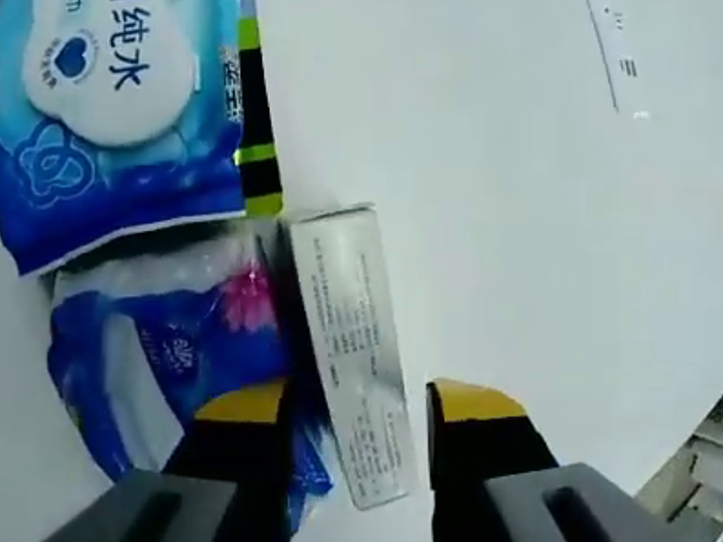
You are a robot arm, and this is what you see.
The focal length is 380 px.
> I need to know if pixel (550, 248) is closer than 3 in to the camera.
no
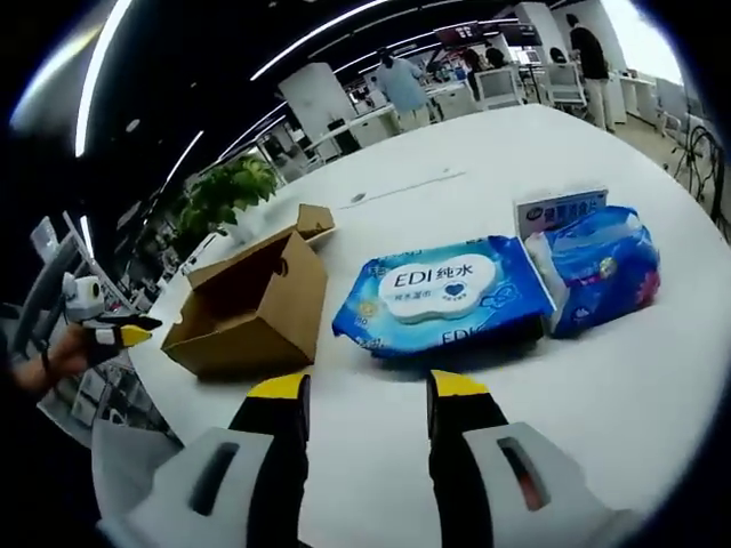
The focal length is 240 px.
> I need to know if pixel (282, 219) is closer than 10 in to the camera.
no
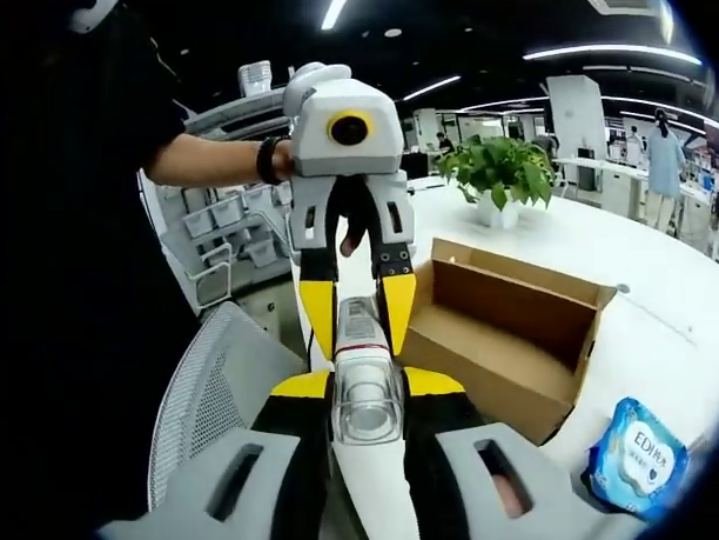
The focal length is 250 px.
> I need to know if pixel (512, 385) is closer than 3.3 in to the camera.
no
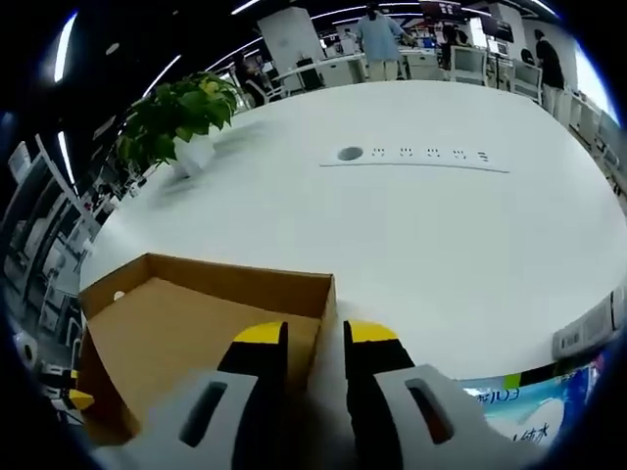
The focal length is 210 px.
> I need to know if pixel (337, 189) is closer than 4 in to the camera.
no
